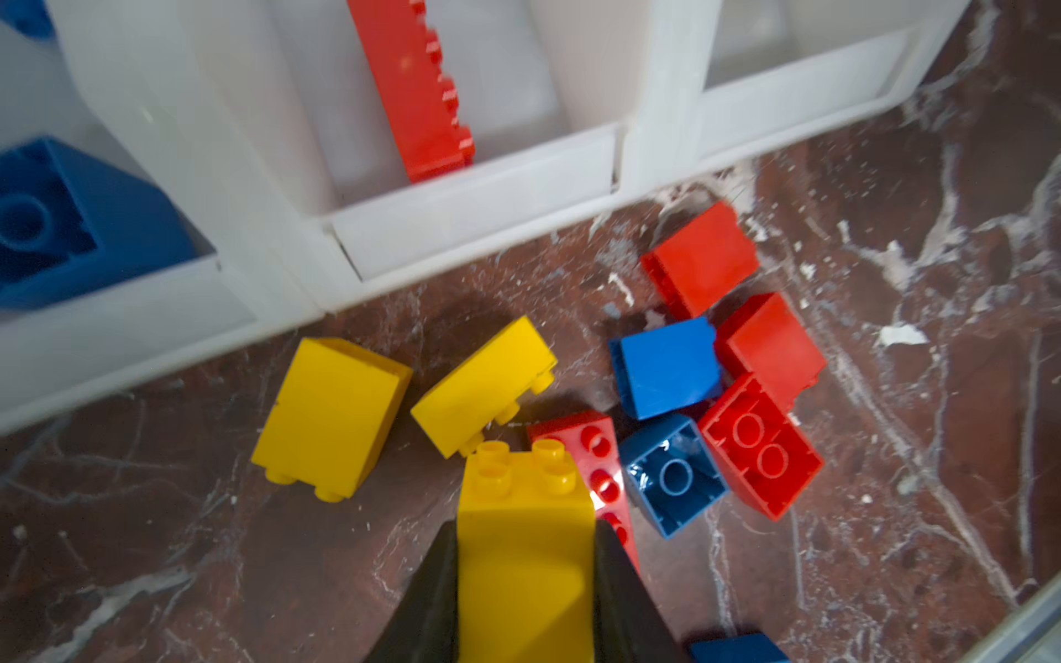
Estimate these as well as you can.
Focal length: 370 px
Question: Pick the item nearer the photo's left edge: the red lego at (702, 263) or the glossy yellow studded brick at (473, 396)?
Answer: the glossy yellow studded brick

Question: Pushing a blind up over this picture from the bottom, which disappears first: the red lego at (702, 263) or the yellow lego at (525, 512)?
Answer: the yellow lego

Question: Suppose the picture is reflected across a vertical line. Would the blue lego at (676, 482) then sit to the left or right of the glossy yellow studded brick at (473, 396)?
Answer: left

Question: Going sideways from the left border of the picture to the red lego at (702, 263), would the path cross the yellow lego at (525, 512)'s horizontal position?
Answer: yes

